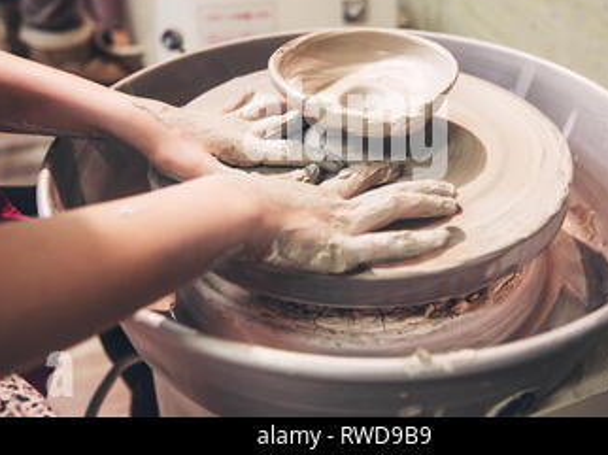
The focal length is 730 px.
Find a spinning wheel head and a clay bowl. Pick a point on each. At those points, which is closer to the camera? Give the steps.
Spinning wheel head: at (489, 201), depth ≈ 55.0 cm
Clay bowl: at (363, 80), depth ≈ 65.7 cm
Depths: 55.0 < 65.7
Answer: spinning wheel head
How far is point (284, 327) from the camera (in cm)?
53.9
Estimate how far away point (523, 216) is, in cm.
53.1
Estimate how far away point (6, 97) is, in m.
0.568
